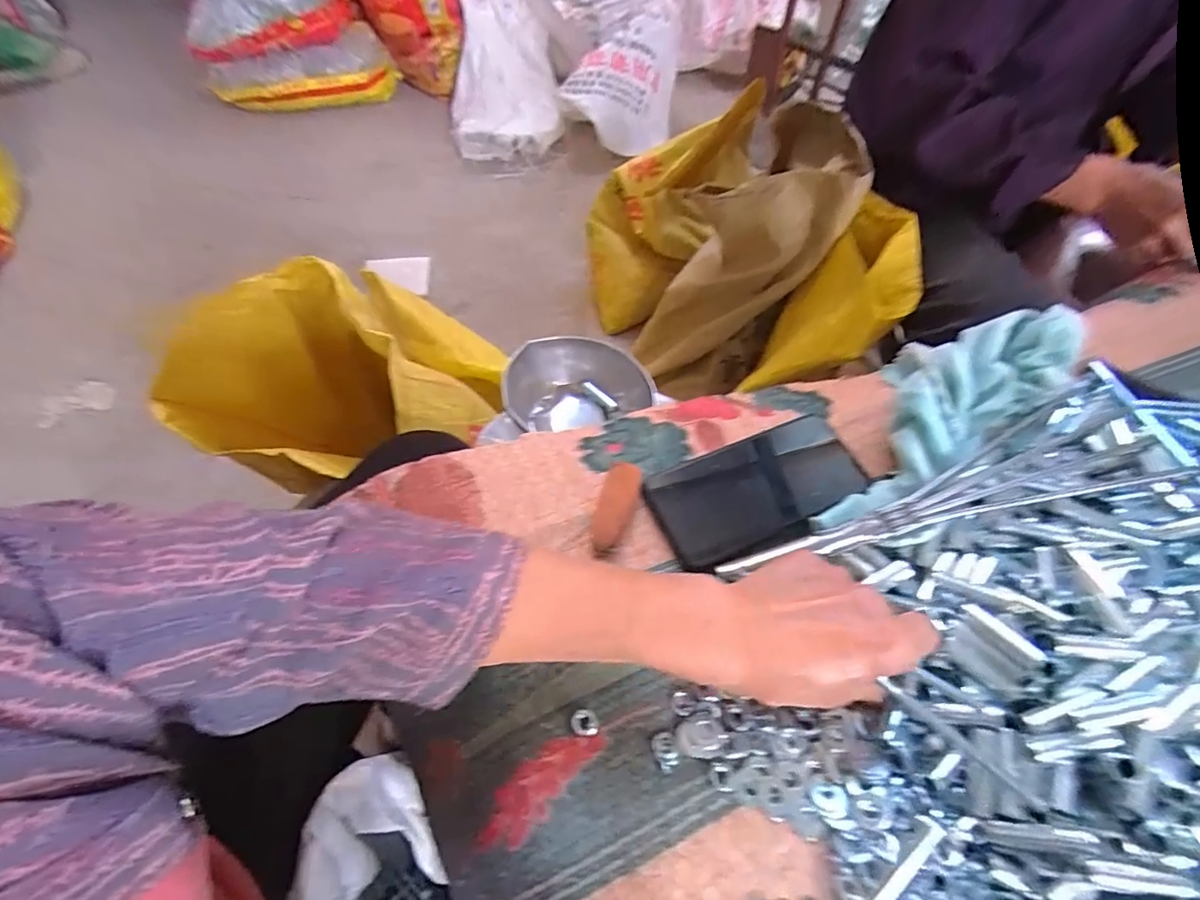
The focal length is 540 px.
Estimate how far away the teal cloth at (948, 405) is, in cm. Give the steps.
Edge pixels: (812, 521), (1079, 360)
True size ≈ 23.6 cm
Size in the image = √((1079 - 812)² + (521 - 360)²) = 312 px
Distance from the camera = focal length · true size / size in the image = 540 · 23.6 / 312 = 40.8 cm
